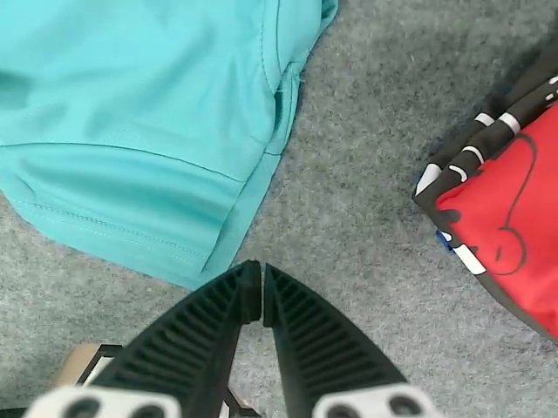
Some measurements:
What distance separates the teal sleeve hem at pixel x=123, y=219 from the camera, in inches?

Maybe 9.2 in.

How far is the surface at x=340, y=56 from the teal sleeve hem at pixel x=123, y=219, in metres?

They're about 0.156 m apart.

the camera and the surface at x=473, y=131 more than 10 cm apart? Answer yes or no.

Yes.

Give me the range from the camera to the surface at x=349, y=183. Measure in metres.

It's 0.234 m away.

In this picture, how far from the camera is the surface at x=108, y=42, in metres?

Approximately 0.205 m.

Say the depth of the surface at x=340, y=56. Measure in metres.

About 0.211 m from the camera.

